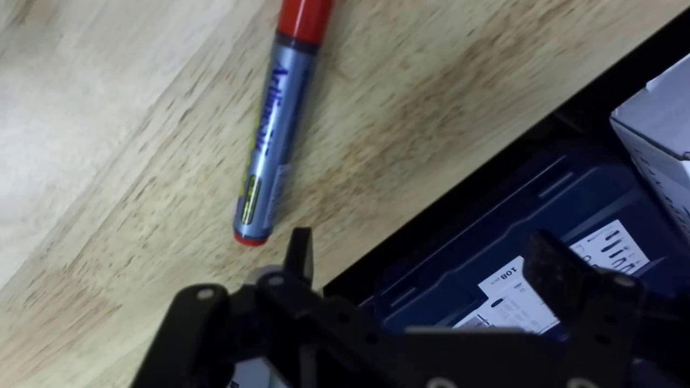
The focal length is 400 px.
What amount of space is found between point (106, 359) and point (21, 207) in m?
0.110

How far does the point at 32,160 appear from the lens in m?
0.176

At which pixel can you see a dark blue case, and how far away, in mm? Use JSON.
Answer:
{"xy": [501, 215], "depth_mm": 492}

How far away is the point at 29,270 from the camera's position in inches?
8.13

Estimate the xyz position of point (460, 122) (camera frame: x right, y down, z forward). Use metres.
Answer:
(0.051, -0.033, 0.176)

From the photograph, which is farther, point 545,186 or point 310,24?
point 545,186

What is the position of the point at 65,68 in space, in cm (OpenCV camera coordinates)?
(-11.2, -5.1, 15.7)

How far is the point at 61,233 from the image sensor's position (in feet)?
0.643

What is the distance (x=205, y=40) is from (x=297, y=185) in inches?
2.84

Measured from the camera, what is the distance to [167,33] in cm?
15.2

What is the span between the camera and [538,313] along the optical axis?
55.0 centimetres

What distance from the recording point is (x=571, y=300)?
127 mm

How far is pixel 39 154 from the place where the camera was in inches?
6.88

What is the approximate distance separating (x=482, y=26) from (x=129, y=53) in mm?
139

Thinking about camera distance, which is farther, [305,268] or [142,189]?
[142,189]

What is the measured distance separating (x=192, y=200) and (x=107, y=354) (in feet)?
0.425

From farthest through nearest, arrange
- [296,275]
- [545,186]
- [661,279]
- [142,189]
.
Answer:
[661,279], [545,186], [142,189], [296,275]

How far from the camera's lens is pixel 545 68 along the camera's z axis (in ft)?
0.543
